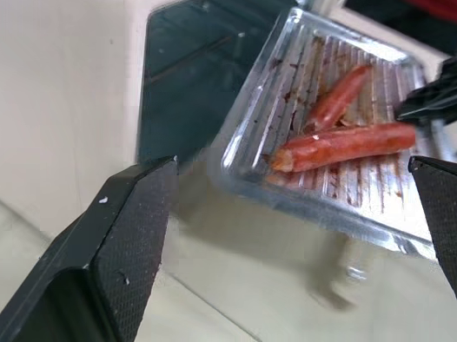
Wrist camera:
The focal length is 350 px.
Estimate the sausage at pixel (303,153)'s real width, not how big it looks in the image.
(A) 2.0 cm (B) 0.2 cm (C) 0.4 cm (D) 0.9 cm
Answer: A
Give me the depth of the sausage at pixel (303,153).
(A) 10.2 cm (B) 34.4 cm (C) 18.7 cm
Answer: C
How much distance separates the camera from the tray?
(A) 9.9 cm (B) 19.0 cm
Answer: B
